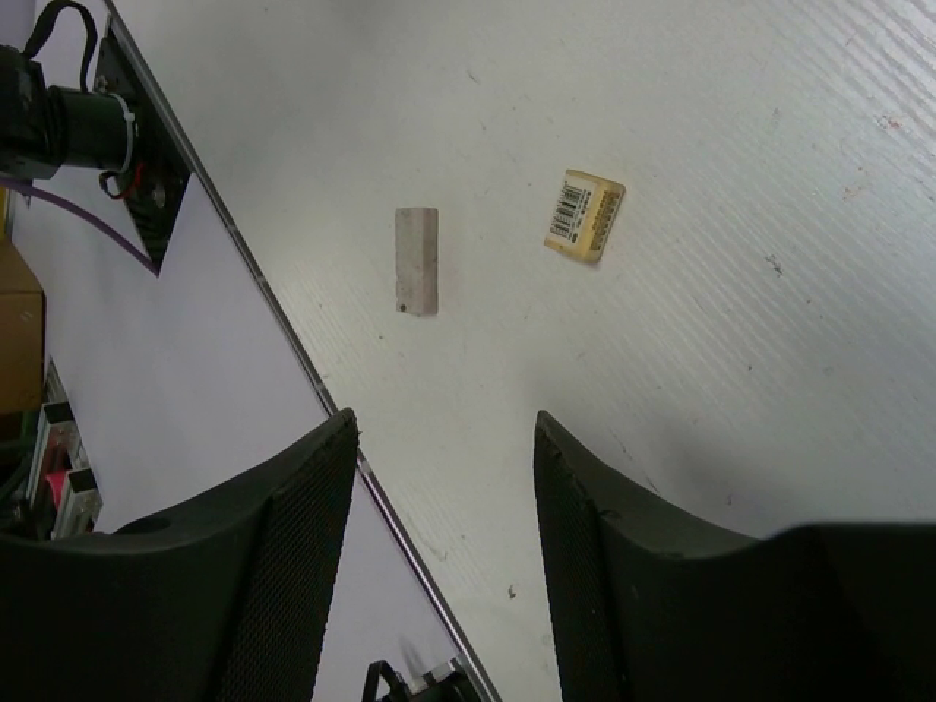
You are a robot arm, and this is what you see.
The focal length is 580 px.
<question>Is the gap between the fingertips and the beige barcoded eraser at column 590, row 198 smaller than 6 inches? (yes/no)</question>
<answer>yes</answer>
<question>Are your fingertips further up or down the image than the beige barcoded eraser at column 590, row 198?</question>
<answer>down</answer>
